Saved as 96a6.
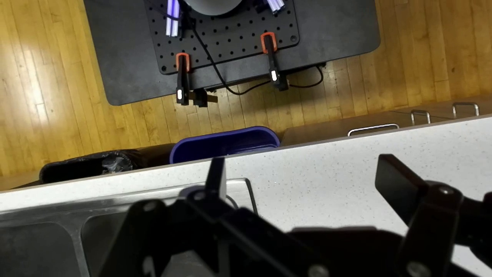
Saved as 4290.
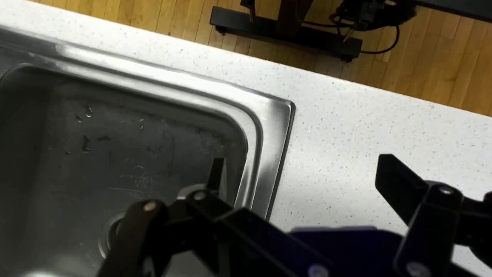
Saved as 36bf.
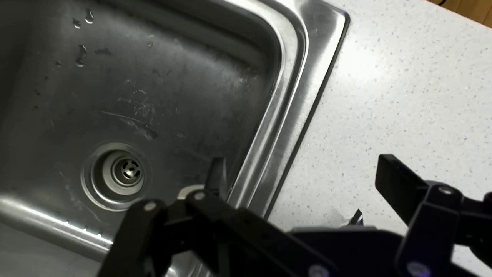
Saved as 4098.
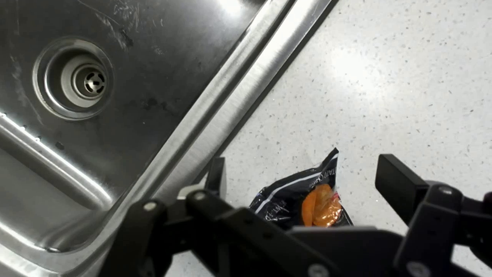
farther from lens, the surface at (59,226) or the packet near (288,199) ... surface at (59,226)
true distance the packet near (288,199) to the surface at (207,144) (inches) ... 3.7
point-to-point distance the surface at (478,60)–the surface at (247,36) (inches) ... 8.6
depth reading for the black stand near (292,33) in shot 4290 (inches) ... 40.8
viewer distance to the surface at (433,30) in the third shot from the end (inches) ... 46.0
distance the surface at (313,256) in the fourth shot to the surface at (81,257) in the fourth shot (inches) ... 11.9
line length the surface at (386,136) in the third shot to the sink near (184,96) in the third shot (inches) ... 11.4
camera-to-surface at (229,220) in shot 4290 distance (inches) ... 3.6
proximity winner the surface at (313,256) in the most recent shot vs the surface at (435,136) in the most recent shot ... surface at (313,256) in the most recent shot
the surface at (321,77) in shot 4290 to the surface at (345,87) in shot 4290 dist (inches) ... 1.3
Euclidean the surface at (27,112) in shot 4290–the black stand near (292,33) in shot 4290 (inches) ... 33.6
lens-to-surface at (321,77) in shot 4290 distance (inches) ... 14.1
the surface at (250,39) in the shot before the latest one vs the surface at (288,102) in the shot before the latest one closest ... surface at (288,102) in the shot before the latest one
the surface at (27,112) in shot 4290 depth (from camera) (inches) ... 17.5
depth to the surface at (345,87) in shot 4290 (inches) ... 14.1
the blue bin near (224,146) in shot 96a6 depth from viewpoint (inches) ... 43.7
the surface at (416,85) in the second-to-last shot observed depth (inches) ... 12.0
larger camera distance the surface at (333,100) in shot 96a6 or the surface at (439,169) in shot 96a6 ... surface at (333,100) in shot 96a6
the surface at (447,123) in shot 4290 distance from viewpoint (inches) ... 14.0
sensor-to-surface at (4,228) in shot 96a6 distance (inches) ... 27.1
